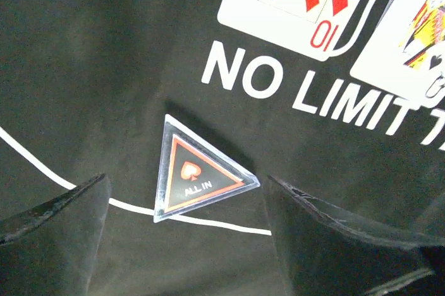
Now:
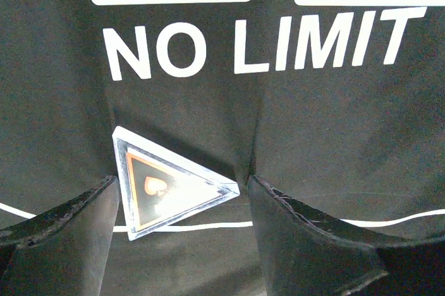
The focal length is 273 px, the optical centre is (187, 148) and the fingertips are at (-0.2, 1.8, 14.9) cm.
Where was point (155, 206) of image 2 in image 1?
[185, 190]
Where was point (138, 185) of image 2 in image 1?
[176, 168]
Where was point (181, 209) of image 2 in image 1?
[207, 195]
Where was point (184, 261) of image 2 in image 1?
[181, 253]
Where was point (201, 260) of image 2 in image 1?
[196, 255]
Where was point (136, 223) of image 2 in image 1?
[165, 205]
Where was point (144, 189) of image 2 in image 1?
[180, 172]
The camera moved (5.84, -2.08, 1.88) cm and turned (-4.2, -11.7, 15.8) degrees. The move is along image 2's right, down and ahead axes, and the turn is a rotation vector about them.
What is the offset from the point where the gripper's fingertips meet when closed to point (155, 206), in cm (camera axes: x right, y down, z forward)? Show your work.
Same point in image 1: (185, 190)
Lens distortion: small
Without the rotation = (185, 190) rotated by (4.2, 11.7, -15.8) degrees = (250, 162)
Parallax in x = 250 − 155 = 95 px
Pixels from centre = 250 − 187 = 63 px
Depth = (focal length × move right − pixels from centre × move ahead) ÷ parallax = (273 × 5.84 − 63 × 1.88) ÷ 95 = (1594.32 − 118.44) ÷ 95 = 1475.88 ÷ 95 = 15.5 cm
Right of the camera = (x − centre x) × depth ÷ focal length = (155 − 187) × 15.5 ÷ 273 = -1.8 cm
Down from the camera = (y − centre y) × depth ÷ focal length = (206 − 148) × 15.5 ÷ 273 = 3.3 cm
From the fingertips = (right, down, depth) − fingertips = (-1.8, 3.3, 15.5) − (-0.2, 1.8, 14.9) = (-1.6, 1.5, 0.6) cm
Between the fingers? maybe
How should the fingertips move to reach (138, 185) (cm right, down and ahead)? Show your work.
Same point in image 1: (176, 168)
Lens distortion: small
Without the rotation = (176, 168) rotated by (4.2, 11.7, -15.8) degrees = (235, 143)
Parallax in x = 235 − 138 = 97 px
Pixels from centre = 235 − 187 = 48 px
Depth = (focal length × move right − pixels from centre × move ahead) ÷ parallax = (273 × 5.84 − 48 × 1.88) ÷ 97 = (1594.32 − 90.24) ÷ 97 = 1504.08 ÷ 97 = 15.5 cm
Right of the camera = (x − centre x) × depth ÷ focal length = (138 − 187) × 15.5 ÷ 273 = -2.8 cm
Down from the camera = (y − centre y) × depth ÷ focal length = (185 − 148) × 15.5 ÷ 273 = 2.1 cm
From the fingertips = (right, down, depth) − fingertips = (-2.8, 2.1, 15.5) − (-0.2, 1.8, 14.9) = (-2.6, 0.3, 0.6) cm
Between the fingers? maybe
